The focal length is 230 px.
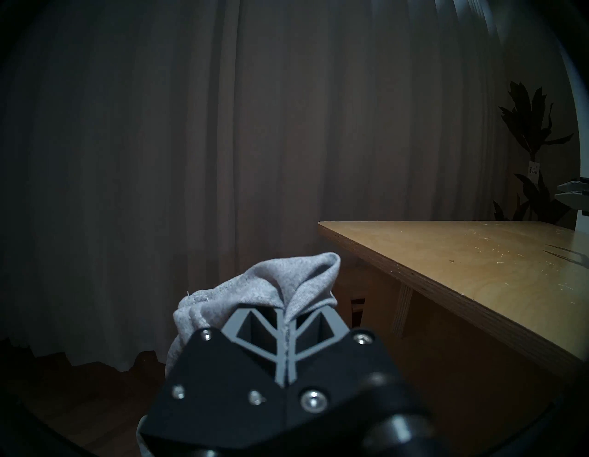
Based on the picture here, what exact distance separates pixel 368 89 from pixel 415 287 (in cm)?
106.8

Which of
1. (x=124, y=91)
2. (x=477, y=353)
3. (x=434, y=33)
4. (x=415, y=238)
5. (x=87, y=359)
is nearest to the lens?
(x=477, y=353)

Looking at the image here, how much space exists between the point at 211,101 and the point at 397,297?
2.763 ft

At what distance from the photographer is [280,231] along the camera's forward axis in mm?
971

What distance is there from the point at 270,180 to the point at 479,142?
1.269 m

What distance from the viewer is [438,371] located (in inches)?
9.34

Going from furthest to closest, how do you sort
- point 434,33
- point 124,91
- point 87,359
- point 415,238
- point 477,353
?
point 434,33 → point 87,359 → point 124,91 → point 415,238 → point 477,353

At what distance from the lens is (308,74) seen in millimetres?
865

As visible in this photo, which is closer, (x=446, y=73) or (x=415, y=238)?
(x=415, y=238)

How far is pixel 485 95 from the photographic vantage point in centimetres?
111.5

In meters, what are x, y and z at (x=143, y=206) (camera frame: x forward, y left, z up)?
(0.781, 0.538, 0.076)

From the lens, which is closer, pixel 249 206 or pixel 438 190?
pixel 249 206

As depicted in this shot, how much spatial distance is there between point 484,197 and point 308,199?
47.69 inches

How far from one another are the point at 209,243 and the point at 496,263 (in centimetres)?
85.9

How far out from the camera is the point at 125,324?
0.846 metres

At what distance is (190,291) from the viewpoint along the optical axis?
0.892 m

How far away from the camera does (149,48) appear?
665 mm

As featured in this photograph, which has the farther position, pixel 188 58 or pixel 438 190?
pixel 438 190

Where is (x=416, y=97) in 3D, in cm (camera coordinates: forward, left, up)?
(102.8, -64.5, 65.7)

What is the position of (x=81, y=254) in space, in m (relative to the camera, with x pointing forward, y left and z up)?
(0.724, 0.781, -0.101)

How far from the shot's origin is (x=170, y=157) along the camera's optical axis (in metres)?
0.780

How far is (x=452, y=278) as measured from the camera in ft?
0.602

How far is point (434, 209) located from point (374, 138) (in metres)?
0.519
